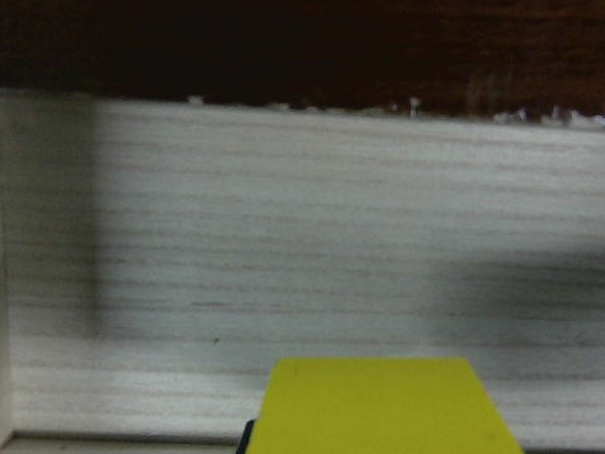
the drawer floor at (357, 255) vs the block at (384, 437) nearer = block
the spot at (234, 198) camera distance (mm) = 163
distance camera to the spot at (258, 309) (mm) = 167
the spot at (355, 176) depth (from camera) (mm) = 159
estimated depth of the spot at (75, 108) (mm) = 157
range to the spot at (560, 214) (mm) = 160
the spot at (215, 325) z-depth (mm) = 169
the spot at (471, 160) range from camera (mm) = 157
